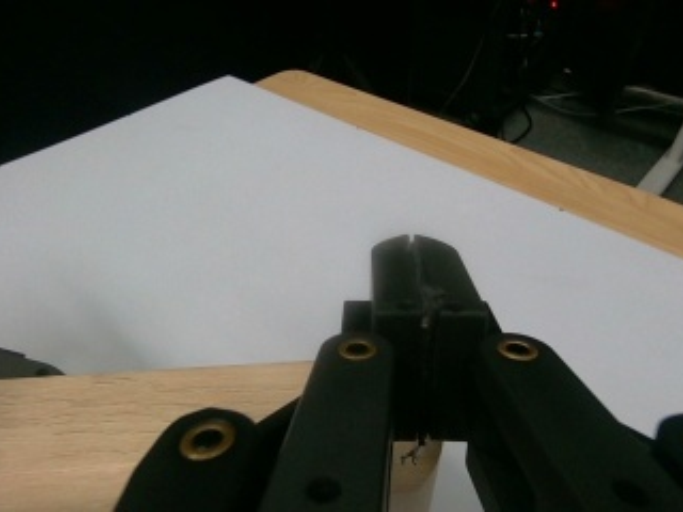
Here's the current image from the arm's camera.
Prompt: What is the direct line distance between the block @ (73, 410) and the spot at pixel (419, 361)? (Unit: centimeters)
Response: 7.8

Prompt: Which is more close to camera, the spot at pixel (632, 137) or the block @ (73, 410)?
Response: block @ (73, 410)

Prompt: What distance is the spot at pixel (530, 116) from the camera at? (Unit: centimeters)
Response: 170.2

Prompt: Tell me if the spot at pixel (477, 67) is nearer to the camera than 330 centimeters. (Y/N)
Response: Y

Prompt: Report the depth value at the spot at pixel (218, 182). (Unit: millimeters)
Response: 387

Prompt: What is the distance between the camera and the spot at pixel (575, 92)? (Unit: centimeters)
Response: 176.3

